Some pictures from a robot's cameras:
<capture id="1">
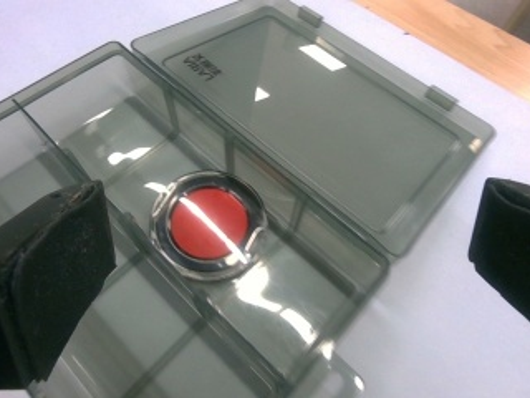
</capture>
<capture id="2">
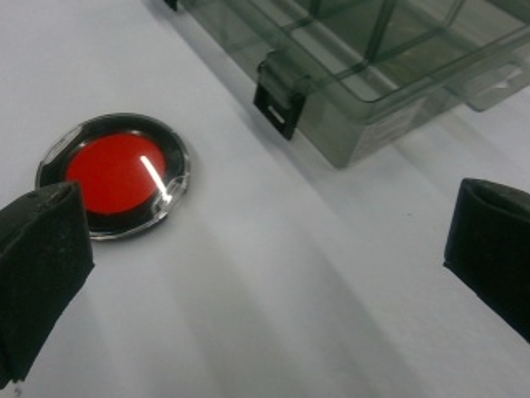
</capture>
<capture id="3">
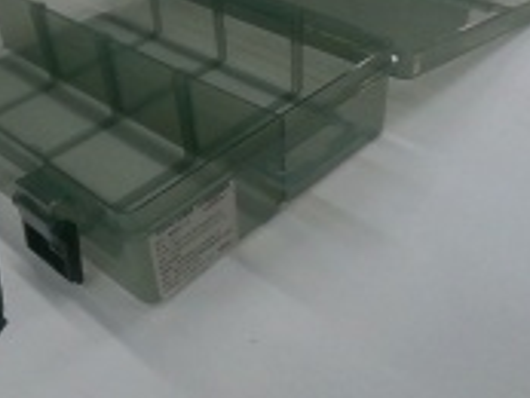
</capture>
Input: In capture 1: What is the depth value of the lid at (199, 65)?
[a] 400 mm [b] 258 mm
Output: [b] 258 mm
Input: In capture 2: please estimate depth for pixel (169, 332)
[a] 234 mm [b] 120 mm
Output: [b] 120 mm
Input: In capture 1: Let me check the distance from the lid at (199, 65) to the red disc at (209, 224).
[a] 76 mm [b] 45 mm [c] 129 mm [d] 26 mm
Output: [c] 129 mm
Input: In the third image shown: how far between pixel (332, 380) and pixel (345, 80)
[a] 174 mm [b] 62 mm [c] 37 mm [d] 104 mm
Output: [d] 104 mm
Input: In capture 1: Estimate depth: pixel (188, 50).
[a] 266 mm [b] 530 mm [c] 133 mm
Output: [a] 266 mm
